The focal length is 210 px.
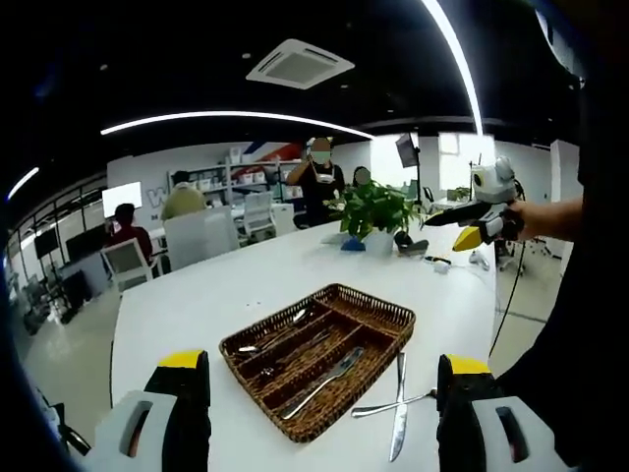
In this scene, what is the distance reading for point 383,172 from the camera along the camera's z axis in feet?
18.09

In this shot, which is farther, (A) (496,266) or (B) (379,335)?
(A) (496,266)

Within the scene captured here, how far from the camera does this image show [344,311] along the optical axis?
52.7 centimetres

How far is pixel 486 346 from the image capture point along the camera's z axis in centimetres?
32.7

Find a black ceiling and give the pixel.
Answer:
[197, 39]

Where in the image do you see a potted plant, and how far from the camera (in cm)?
(376, 211), 78.1 cm

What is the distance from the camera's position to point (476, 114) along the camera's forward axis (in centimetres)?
249.8

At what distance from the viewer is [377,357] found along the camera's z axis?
368 millimetres

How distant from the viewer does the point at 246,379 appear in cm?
31.9

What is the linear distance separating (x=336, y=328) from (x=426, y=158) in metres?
5.79

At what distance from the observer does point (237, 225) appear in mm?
2994

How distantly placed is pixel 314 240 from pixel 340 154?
6.15 m

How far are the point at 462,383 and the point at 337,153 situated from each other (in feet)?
23.89

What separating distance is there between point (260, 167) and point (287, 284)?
5.46 meters

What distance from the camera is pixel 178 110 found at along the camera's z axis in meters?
2.30

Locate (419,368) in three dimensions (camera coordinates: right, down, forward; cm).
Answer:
(17.8, 21.6, 32.8)

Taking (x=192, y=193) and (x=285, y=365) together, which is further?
(x=192, y=193)

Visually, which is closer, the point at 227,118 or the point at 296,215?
the point at 296,215

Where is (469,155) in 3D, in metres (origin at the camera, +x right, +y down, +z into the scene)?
(3.599, -2.511, 3.869)
